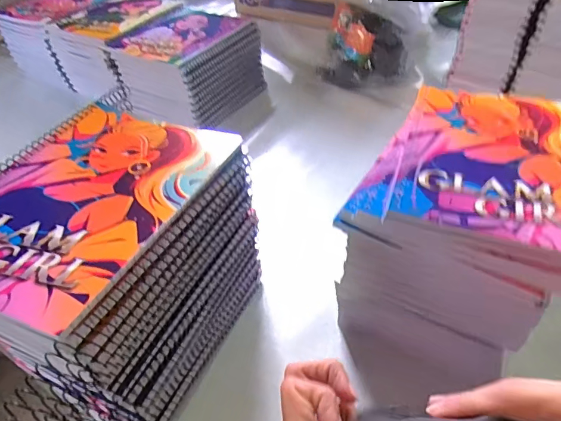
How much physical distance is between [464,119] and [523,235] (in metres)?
0.139

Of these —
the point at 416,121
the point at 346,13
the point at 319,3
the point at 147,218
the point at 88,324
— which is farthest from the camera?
the point at 319,3

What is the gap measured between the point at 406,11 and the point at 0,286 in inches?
28.01

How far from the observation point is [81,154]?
1.050ft

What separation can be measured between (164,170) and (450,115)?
25.5 centimetres

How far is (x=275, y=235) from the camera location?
51.2 cm

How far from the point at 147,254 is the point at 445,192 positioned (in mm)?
212

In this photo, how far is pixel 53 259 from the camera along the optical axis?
23.9 cm

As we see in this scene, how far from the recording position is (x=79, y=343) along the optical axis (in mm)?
213

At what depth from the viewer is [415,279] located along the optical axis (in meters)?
0.347

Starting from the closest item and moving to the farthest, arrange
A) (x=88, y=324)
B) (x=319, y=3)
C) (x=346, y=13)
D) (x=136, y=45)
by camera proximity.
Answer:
(x=88, y=324), (x=136, y=45), (x=346, y=13), (x=319, y=3)

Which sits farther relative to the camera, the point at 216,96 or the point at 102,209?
the point at 216,96

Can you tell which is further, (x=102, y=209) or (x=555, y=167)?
(x=555, y=167)

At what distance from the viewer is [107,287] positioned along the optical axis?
0.729 feet

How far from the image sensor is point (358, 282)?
0.377 m

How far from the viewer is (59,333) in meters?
0.197

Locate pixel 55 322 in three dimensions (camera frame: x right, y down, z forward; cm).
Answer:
(-11.4, 5.7, 20.3)

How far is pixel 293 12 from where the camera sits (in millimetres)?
983

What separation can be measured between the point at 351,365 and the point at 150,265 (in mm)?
225

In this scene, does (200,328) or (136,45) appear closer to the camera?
(200,328)

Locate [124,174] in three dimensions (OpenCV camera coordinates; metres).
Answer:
(-0.115, -0.026, 0.301)

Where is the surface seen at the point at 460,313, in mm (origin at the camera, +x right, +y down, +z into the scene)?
(145, 84, 346)

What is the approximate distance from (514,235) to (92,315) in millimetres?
263
